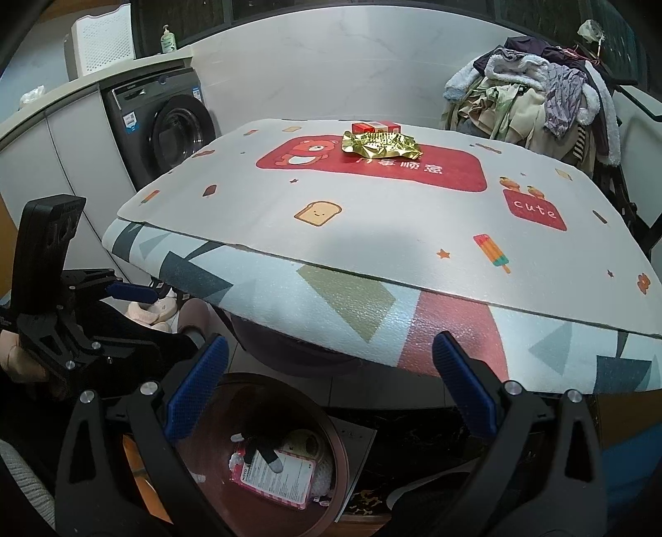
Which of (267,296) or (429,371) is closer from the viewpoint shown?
(429,371)

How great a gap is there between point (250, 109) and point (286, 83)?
250 mm

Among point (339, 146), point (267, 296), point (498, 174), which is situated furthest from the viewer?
point (339, 146)

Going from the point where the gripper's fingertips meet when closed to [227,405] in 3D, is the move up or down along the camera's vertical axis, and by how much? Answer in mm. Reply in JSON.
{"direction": "down", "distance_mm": 193}

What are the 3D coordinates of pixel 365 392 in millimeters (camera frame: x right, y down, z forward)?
(90, 331, 598)

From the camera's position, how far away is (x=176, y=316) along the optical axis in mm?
810

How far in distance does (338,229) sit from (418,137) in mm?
353

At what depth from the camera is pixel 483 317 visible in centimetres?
16.6

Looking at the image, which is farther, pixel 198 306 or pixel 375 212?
pixel 198 306

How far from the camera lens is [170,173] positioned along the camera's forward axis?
465mm

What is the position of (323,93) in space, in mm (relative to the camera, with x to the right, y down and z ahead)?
(-40, -847, 1057)

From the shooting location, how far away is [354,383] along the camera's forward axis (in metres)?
0.618

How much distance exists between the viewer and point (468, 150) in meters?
0.407

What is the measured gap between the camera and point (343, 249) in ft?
0.762

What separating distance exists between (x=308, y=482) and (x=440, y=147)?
2.112ft

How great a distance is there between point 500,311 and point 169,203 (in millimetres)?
463

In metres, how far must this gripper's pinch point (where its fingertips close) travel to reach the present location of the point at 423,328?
0.078

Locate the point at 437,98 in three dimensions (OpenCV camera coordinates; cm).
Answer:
(51.9, -81.3, 97.4)

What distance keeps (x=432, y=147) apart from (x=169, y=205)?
0.476m

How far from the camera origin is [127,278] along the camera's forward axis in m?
0.794

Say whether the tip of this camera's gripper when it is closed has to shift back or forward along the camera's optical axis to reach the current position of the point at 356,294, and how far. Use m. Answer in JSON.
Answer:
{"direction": "forward", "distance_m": 0.069}

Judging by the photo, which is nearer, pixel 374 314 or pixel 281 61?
pixel 374 314

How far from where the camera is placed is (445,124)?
3.223ft

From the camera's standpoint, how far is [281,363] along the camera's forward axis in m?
0.527

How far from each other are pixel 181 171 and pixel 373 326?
517mm

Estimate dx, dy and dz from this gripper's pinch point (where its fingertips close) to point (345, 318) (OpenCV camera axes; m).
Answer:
(0.010, 0.003, 0.057)

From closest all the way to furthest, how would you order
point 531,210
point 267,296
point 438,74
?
point 267,296 < point 531,210 < point 438,74
